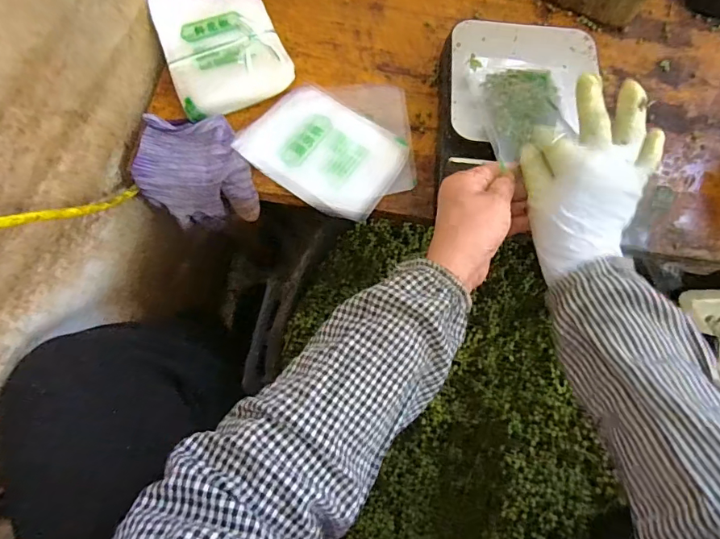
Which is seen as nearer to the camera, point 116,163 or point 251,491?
point 251,491

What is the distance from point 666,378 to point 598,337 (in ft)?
0.144

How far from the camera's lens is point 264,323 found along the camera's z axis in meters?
0.497

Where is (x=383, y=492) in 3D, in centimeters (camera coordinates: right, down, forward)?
(2.8, 25.6, 56.7)

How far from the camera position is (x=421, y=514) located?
57.2 cm

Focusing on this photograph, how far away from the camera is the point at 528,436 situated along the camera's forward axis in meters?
0.513

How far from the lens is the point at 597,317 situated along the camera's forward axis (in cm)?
32.1

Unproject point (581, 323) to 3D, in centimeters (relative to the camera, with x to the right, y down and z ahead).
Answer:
(15.3, 3.6, 32.7)

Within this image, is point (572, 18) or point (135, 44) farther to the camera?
point (572, 18)

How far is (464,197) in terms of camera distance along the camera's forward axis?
343mm

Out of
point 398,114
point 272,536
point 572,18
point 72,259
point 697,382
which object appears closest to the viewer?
point 272,536

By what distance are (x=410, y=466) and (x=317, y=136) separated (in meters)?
0.392

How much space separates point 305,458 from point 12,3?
0.347m

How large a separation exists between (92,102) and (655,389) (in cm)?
49.2

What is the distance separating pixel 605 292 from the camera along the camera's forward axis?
1.060ft

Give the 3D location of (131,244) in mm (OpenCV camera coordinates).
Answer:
(-238, -28, 502)

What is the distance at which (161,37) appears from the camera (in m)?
0.482

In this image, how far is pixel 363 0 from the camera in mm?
542

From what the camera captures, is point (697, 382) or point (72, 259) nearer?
point (697, 382)

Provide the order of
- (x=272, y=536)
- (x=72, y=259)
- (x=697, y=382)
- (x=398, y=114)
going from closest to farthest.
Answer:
1. (x=272, y=536)
2. (x=697, y=382)
3. (x=72, y=259)
4. (x=398, y=114)

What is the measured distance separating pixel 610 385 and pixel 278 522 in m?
0.221

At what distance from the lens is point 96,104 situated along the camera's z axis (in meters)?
0.426

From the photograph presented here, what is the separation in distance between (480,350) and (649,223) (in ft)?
0.749
